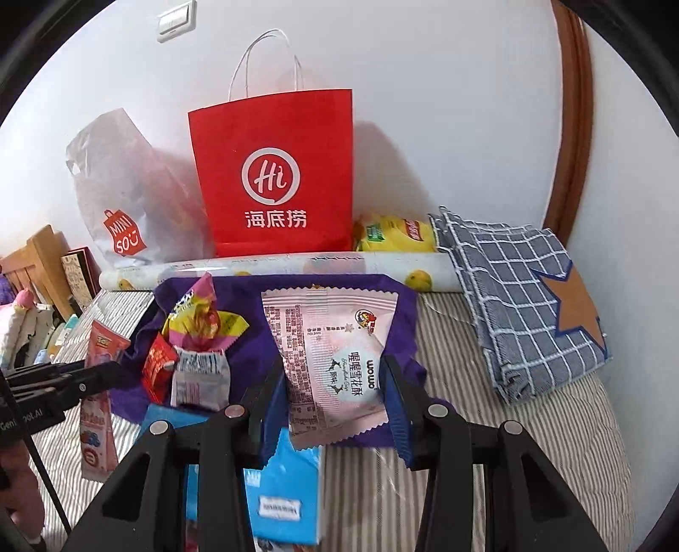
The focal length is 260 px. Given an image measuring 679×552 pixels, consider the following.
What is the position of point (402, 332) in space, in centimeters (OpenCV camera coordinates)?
(7.1, 3.9, 26.8)

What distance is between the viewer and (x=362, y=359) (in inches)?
4.28

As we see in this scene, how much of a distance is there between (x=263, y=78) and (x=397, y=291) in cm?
41.9

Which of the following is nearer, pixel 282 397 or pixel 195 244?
pixel 282 397

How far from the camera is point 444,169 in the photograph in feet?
1.370

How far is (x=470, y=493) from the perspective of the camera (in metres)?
0.042

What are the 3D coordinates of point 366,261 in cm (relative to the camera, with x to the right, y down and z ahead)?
(4.2, -4.6, 35.5)

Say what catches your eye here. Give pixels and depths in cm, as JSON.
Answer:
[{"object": "blue tissue pack", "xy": [284, 497], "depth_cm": 12.7}, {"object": "pale pink snack packet", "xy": [335, 361], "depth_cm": 10.7}, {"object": "folded checked cloth", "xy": [522, 297], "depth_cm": 30.4}]

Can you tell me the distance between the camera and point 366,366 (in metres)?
0.109

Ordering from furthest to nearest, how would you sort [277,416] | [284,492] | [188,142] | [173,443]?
[188,142]
[284,492]
[277,416]
[173,443]

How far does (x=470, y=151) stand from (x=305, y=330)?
48.1 centimetres

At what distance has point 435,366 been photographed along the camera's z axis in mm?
276

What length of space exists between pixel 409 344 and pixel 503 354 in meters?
0.111

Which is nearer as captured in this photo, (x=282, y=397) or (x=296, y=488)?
(x=282, y=397)

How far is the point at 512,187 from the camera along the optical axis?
41.8 cm

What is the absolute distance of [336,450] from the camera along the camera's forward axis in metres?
0.206

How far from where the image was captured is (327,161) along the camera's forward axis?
305 mm

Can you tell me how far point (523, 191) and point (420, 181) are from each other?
24.6cm
